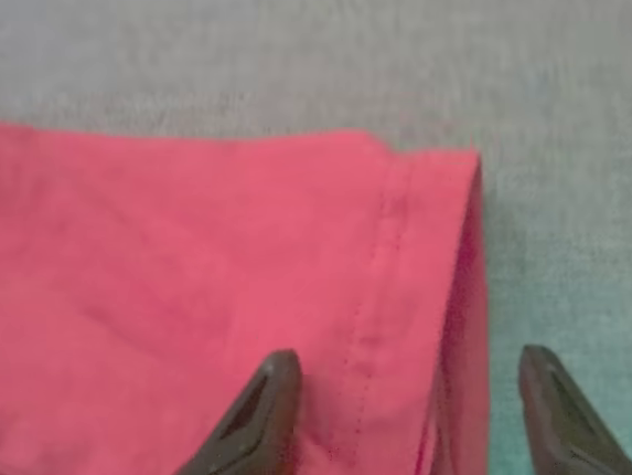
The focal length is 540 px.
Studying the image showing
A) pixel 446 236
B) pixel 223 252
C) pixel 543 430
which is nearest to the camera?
pixel 543 430

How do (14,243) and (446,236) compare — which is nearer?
(446,236)

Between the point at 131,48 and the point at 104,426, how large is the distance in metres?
0.120

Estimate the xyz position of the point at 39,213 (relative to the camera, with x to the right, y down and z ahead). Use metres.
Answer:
(-0.067, -0.005, 0.146)

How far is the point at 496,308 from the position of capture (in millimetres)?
121

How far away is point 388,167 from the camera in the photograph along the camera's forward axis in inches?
4.84

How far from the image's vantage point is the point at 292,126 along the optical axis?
0.155 metres

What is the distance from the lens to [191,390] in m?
0.111

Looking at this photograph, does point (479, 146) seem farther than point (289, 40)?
No

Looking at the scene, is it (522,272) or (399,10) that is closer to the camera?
(522,272)

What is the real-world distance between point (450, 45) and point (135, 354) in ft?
0.374

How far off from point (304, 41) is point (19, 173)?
8.3 cm

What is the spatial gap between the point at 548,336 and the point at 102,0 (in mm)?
174

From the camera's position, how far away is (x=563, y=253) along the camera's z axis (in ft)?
0.402

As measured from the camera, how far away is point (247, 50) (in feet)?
0.562

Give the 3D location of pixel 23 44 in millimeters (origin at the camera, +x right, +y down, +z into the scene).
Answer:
(-91, -60, 196)

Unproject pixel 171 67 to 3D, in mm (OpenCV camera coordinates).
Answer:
(-41, -48, 175)

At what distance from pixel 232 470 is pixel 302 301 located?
0.140ft

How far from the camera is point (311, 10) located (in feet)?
0.569

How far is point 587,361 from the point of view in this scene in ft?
0.364

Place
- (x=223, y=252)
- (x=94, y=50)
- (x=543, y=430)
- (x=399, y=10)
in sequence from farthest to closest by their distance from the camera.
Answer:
(x=94, y=50) > (x=399, y=10) > (x=223, y=252) > (x=543, y=430)

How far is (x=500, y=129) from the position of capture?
140 millimetres
